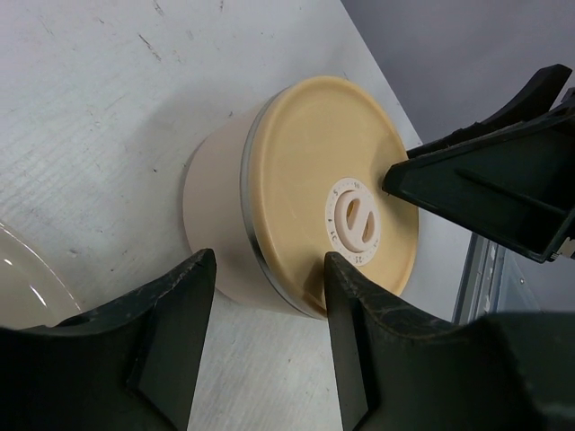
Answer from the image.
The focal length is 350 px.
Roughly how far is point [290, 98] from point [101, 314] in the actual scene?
108 mm
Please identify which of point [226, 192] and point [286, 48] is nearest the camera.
Point [226, 192]
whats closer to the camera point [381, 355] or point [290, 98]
Point [381, 355]
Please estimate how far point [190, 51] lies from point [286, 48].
81 mm
